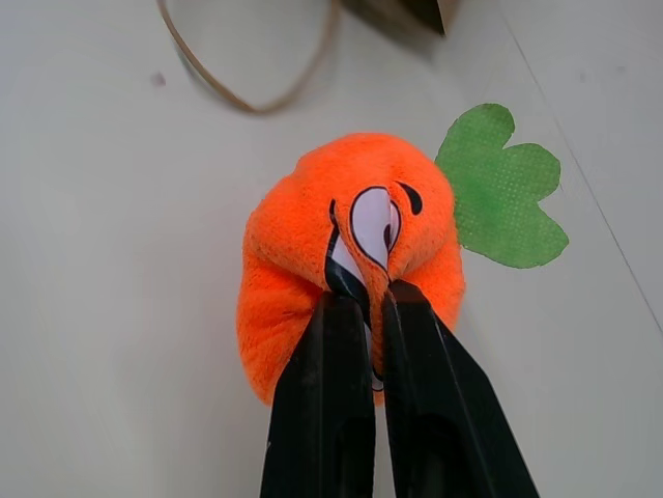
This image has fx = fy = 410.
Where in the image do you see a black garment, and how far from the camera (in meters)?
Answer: Black garment not visible.
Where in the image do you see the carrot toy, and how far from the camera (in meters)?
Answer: (347,291), 0.086 m
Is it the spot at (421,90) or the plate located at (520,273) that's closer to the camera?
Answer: Can't see any plate.
